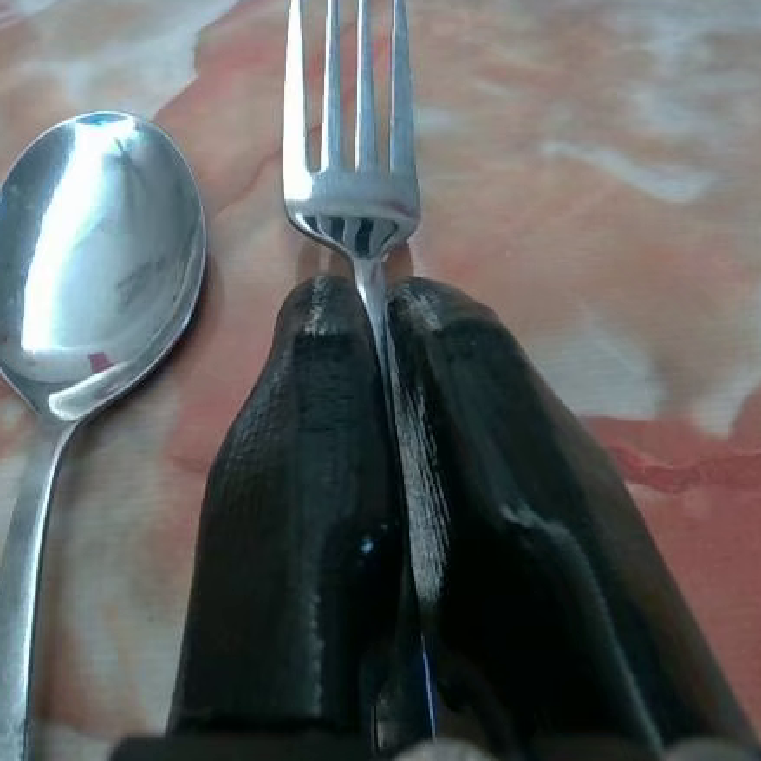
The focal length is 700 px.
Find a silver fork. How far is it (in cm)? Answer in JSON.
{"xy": [359, 207], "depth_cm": 13.1}
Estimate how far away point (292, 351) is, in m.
0.077
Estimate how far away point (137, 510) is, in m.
0.101
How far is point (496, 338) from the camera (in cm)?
7.8
